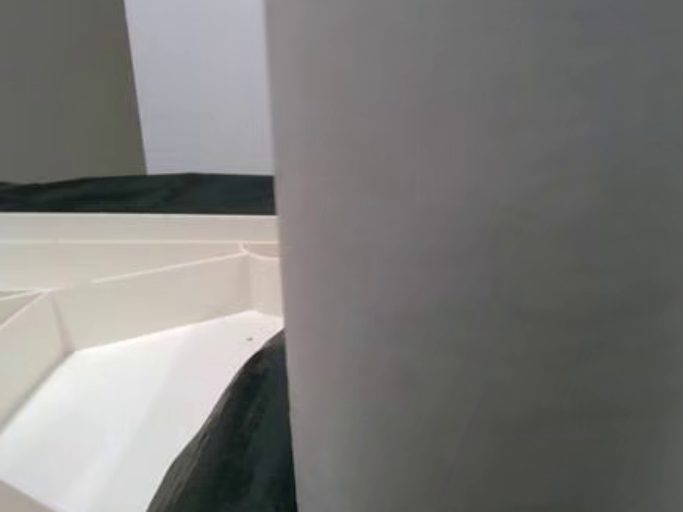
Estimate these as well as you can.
Is the spot at (224, 403) farther from the camera than the spot at (624, 398)? (Y/N)
Y.
Is the spot at (49, 312) farther from the camera than the spot at (564, 94)? (Y/N)
Y.
Is the spot at (2, 317) farther from the camera than the spot at (564, 291)? (Y/N)
Y.
0.07 metres — is the spot at (546, 330) closer than that to the camera? (Y/N)
Y.
